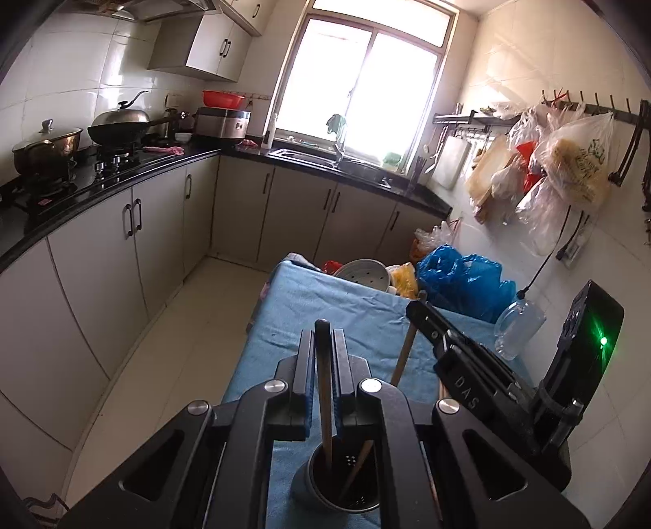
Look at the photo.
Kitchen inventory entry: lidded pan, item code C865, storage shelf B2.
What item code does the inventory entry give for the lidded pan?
C865
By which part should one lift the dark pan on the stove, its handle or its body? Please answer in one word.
Handle
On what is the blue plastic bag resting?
The blue plastic bag is resting on the cloth-covered table.
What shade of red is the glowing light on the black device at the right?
It is green, not red.
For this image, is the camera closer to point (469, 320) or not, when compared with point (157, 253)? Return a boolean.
true
